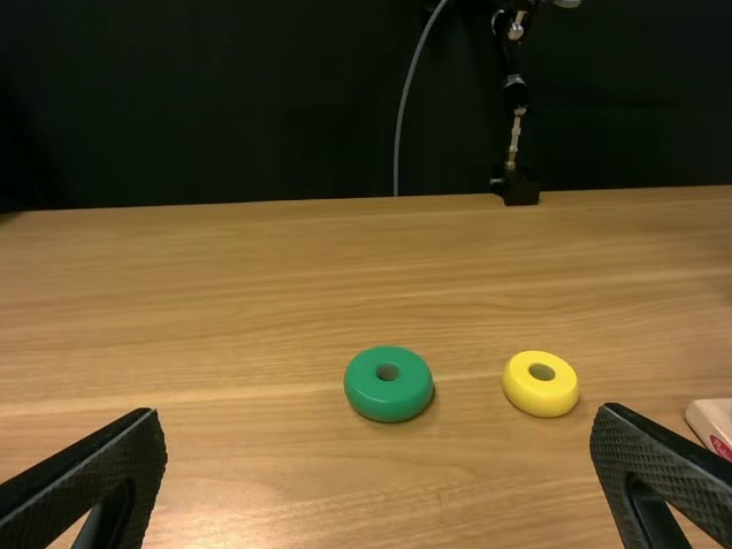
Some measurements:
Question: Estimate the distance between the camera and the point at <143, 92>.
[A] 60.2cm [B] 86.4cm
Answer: A

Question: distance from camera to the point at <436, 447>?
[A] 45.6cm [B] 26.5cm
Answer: B

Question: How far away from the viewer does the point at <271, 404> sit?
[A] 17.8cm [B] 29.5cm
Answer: B

